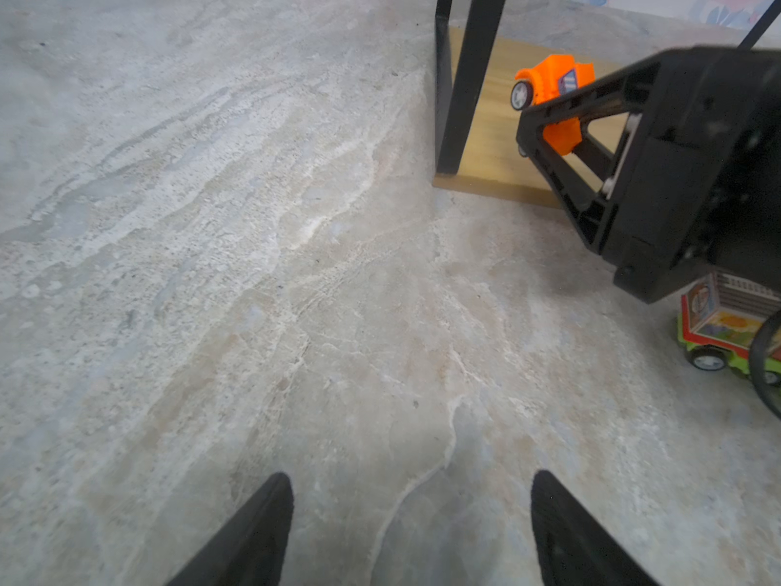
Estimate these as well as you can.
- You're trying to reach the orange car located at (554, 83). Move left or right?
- It's right for the orange car located at (554, 83).
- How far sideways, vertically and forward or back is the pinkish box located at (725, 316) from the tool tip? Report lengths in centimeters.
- Approximately 13.5 centimeters to the right, 1.9 centimeters up and 5.9 centimeters forward.
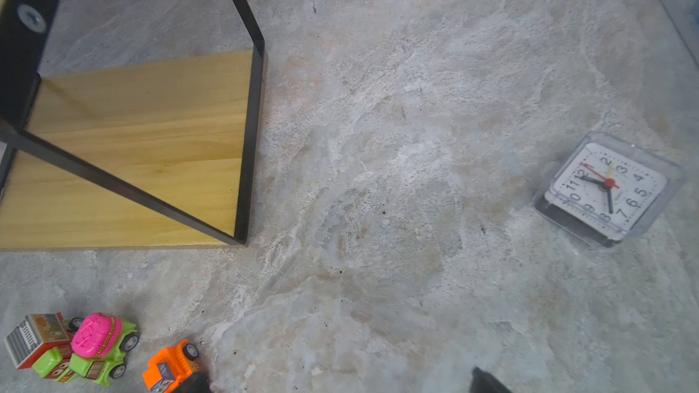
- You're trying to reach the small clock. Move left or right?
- It's right for the small clock.
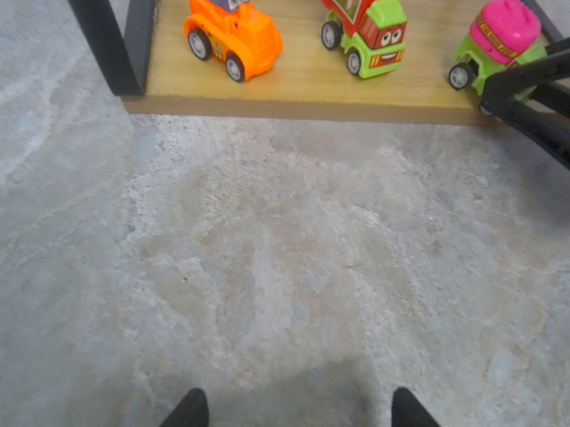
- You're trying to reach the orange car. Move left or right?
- It's left for the orange car.
